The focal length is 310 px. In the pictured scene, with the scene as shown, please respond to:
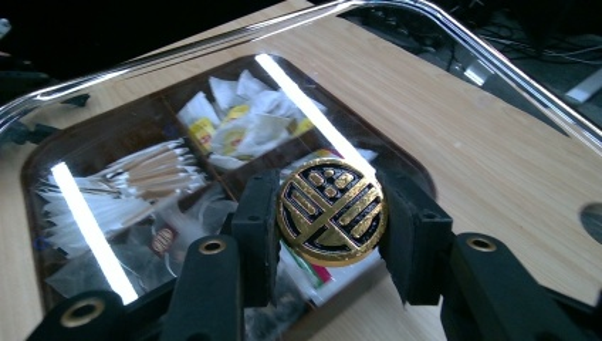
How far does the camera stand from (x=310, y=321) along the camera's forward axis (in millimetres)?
180

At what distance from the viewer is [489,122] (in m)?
0.349

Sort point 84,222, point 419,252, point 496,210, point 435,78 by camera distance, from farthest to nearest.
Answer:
point 435,78 > point 496,210 > point 84,222 > point 419,252

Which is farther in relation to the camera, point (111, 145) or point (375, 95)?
point (375, 95)

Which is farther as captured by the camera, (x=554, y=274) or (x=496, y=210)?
(x=496, y=210)

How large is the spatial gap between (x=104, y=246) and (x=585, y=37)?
2278mm

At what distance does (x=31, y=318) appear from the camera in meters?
0.235

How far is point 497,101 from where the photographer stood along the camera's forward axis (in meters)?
0.371

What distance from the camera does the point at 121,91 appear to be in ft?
1.341

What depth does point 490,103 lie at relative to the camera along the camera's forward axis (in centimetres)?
36.9

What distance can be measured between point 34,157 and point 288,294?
241mm

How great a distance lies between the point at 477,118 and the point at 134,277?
0.371m

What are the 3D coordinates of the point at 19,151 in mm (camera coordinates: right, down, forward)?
(-318, -21, 347)

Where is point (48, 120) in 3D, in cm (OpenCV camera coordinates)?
(-31.0, -6.2, 37.8)

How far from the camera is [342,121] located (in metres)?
0.279

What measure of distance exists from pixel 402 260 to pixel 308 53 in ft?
1.383

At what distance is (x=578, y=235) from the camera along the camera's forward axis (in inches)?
10.26

